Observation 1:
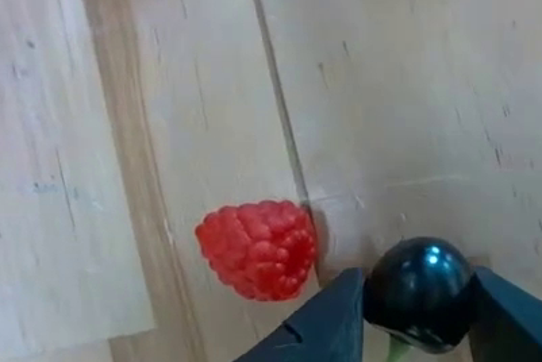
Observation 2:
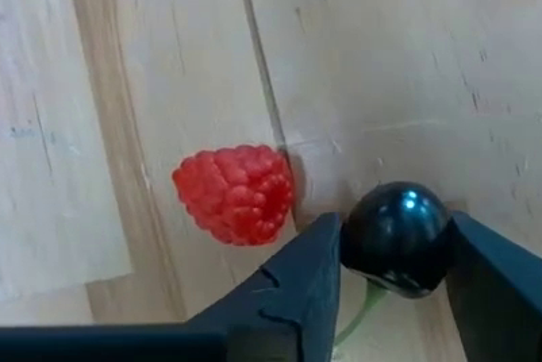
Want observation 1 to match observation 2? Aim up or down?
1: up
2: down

2

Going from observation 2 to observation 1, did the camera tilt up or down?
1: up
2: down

1

